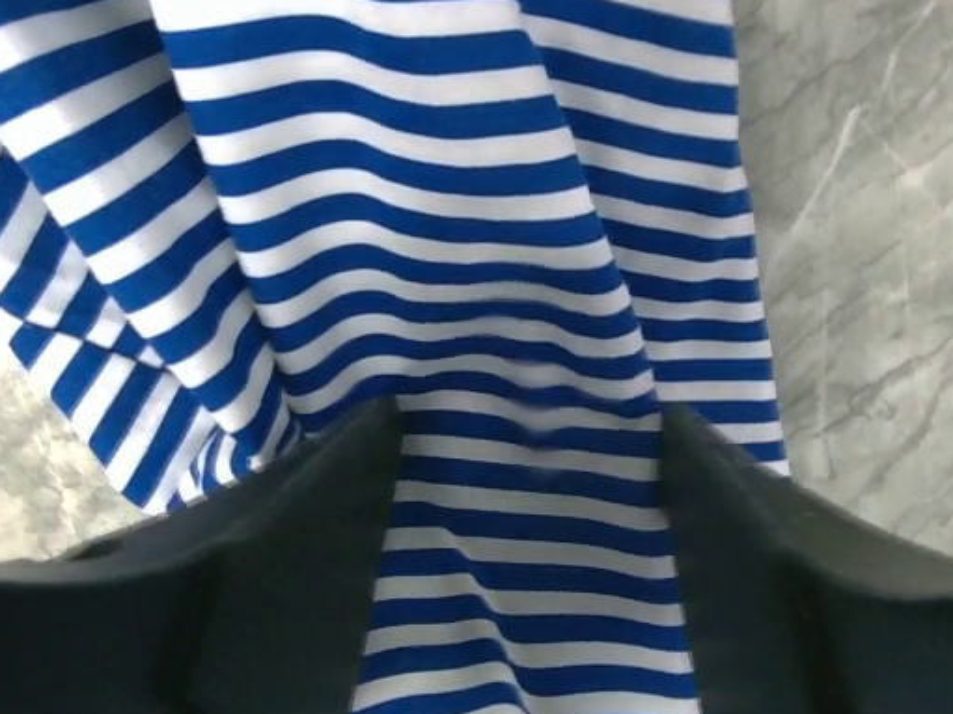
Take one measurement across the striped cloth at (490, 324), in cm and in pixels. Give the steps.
Actual size ~ 14.1 cm
Opposite edges: (4, 324), (763, 324)
Size in pixels = 763 - 4 = 759 px
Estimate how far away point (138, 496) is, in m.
0.140
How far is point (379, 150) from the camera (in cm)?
11.9
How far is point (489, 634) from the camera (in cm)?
15.0
